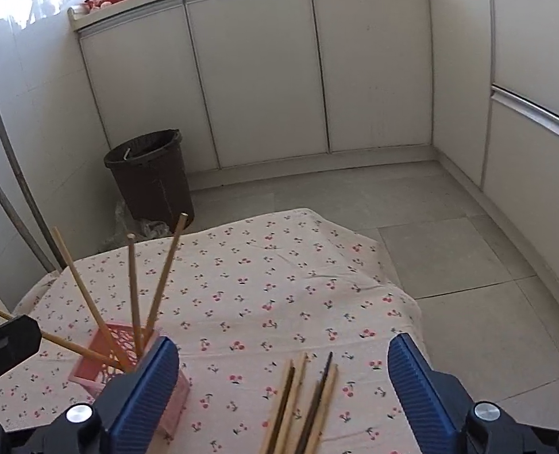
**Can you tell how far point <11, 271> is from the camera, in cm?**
Its depth is about 63.6cm.

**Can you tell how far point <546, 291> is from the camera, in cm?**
Its depth is about 67.7cm.

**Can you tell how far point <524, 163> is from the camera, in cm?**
Its depth is about 68.7cm.

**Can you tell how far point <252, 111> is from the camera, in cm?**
Its depth is about 117.7cm.

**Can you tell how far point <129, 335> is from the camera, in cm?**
Its depth is about 31.7cm.

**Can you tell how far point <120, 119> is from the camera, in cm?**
Its depth is about 116.0cm.

